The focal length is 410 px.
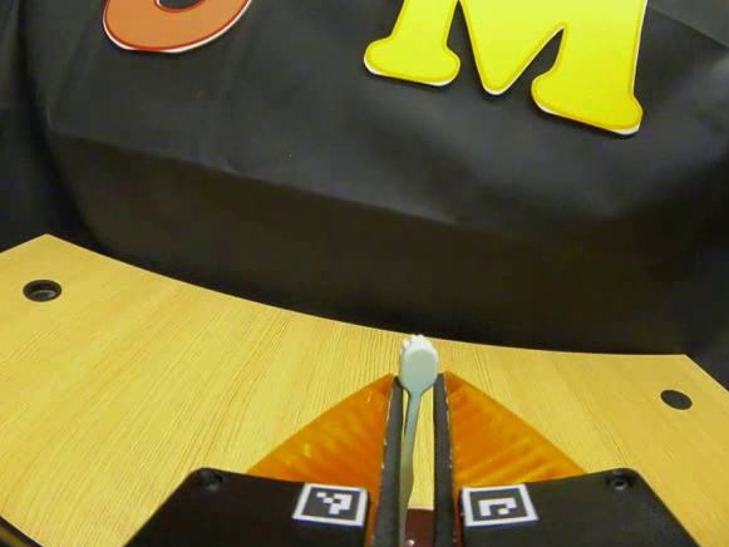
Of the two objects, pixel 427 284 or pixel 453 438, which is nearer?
pixel 453 438

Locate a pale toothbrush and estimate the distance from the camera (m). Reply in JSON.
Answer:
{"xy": [417, 369], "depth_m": 0.138}

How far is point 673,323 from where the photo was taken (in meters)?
0.45

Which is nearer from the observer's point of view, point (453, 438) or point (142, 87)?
point (453, 438)

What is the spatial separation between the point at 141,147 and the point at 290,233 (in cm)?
22.4

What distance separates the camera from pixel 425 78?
362 millimetres

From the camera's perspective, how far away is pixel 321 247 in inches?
17.24

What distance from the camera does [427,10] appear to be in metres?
0.33

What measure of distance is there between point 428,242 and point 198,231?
0.27 metres

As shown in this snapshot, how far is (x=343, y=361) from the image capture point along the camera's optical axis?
38.5 cm

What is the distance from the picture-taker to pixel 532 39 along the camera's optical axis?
0.33 meters

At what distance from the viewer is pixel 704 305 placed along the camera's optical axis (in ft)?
1.41

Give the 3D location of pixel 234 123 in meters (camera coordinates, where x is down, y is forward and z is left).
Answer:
(-0.179, 0.392, 0.150)

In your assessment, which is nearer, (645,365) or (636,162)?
(636,162)

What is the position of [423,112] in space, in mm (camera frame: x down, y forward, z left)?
(-188, 375, -58)

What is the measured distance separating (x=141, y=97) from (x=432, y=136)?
35.6cm

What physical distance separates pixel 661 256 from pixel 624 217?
0.10 metres

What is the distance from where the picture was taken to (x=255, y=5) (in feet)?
1.15
